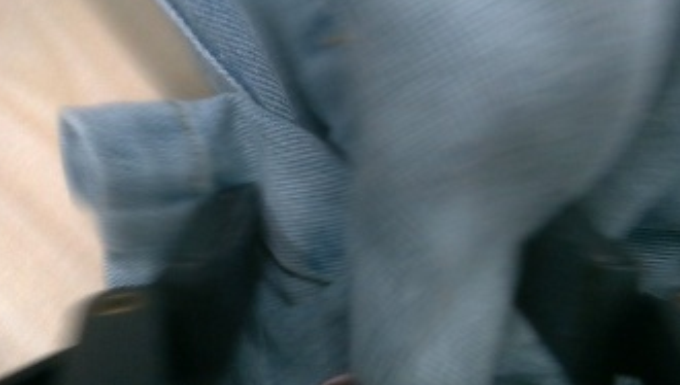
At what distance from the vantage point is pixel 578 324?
0.231ft

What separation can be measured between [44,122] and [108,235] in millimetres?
50

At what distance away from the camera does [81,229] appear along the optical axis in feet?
0.357

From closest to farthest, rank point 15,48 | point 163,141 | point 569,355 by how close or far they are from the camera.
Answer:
point 569,355 → point 163,141 → point 15,48

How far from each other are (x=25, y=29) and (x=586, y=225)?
0.486 ft

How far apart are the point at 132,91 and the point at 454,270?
0.097 meters

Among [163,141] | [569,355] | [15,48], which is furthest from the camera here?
[15,48]

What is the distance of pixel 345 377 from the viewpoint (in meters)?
0.092

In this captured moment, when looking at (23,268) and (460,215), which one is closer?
(460,215)

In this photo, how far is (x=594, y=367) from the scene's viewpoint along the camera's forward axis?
0.071 m

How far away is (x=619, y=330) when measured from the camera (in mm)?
69

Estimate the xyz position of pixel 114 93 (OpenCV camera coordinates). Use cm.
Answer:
(-6.2, -2.7, 12.2)

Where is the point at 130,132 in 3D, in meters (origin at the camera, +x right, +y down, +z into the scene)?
(-0.043, -0.012, 0.092)

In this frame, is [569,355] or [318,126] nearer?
[569,355]

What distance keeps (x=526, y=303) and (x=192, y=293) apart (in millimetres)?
58

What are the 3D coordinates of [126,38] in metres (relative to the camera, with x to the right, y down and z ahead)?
(-0.060, -0.044, 0.125)

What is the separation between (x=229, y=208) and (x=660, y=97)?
0.283ft

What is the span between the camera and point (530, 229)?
0.086m

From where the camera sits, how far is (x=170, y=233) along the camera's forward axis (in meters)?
0.093

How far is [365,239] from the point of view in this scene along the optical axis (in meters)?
0.087

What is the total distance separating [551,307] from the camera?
7.6 cm

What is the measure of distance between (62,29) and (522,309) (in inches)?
5.38

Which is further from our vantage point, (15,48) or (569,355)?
(15,48)
